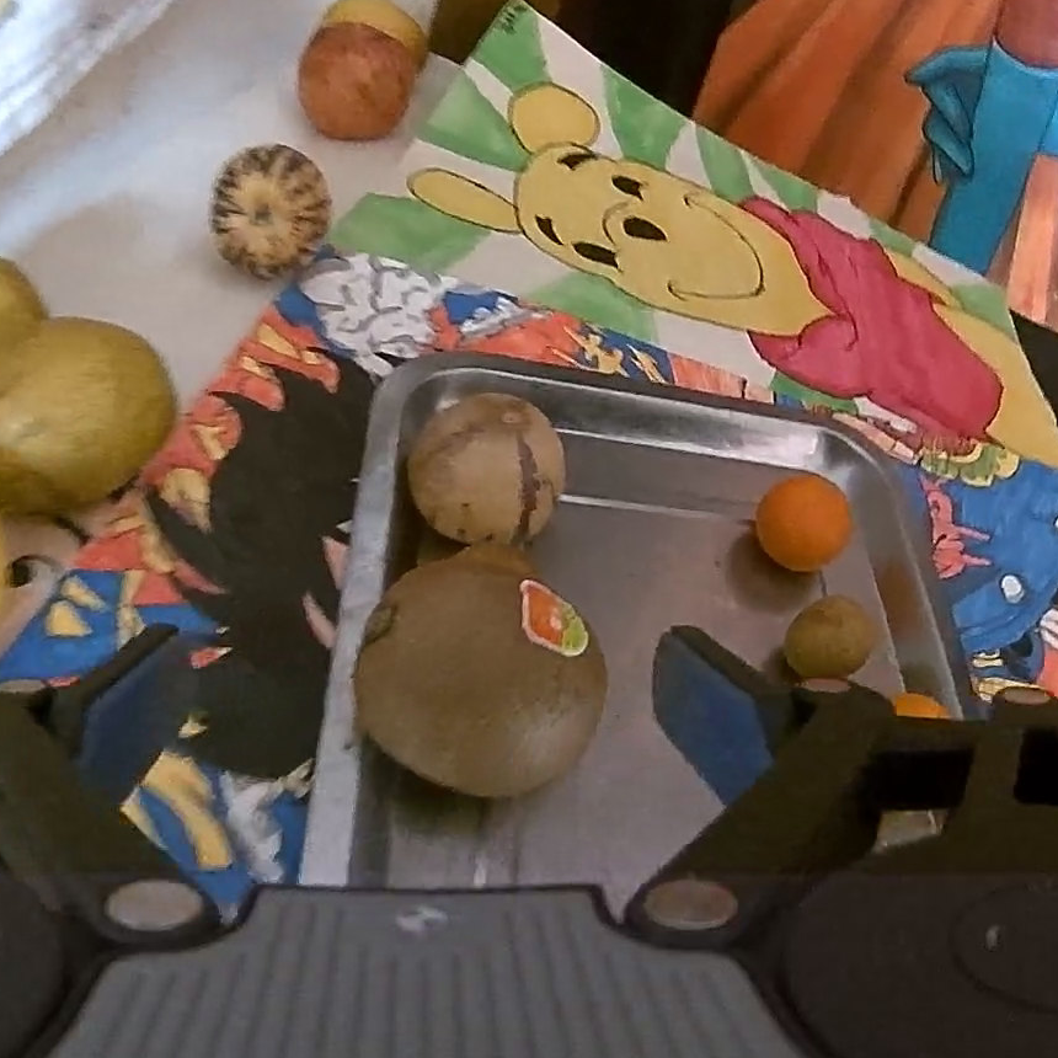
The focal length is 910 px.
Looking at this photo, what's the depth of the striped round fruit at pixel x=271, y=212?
0.334 m

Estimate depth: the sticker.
0.204 m

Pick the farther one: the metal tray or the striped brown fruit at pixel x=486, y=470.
the metal tray

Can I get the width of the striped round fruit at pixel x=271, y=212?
0.047 m

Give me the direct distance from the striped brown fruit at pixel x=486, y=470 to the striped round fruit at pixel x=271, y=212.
0.141 m

